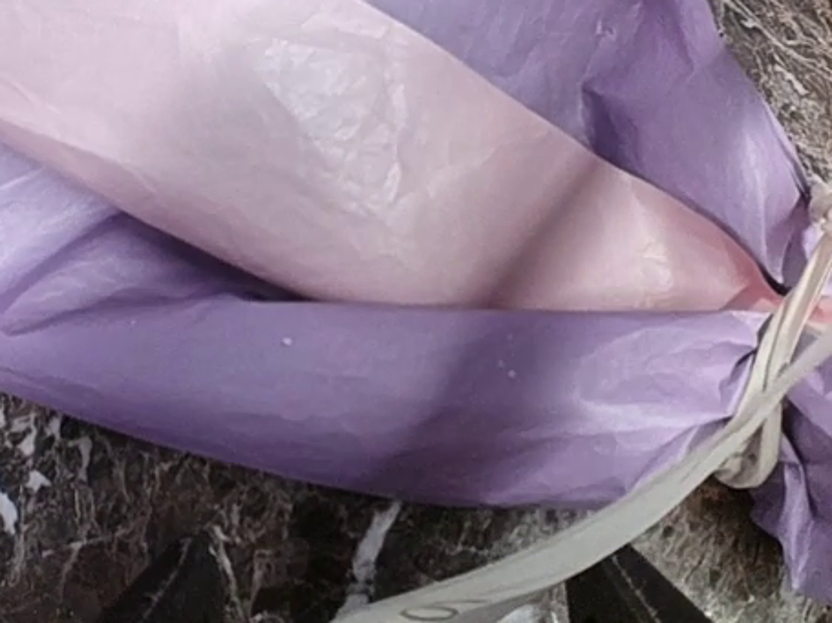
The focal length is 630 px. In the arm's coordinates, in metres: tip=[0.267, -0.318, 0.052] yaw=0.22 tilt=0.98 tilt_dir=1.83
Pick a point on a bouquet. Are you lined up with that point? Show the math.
Bouquet: pixel (361, 156)
Spot straight below the gripper: (406, 567)
Gap right in the picture ≈ -0.003 m
Gap up in the picture ≈ 0.065 m
Picture right, in the arm's axes = (cos(yaw), sin(yaw)) = (cos(0.22), sin(0.22)) = (0.976, 0.218)
Picture up, in the arm's axes = (-sin(yaw), cos(yaw)) = (-0.218, 0.976)
Move = gap right × picture right + gap up × picture up = -0.003 × (0.976, 0.218) + 0.065 × (-0.218, 0.976) = (-0.017, 0.063) m
New position = tip + move = (0.267, -0.318) + (-0.017, 0.063) = (0.250, -0.255) m
Distance to move = √((-0.017)² + 0.063²) = 0.065 m
Lined up (within 0.02 m)? 0.065 ≥ 0.02, so no
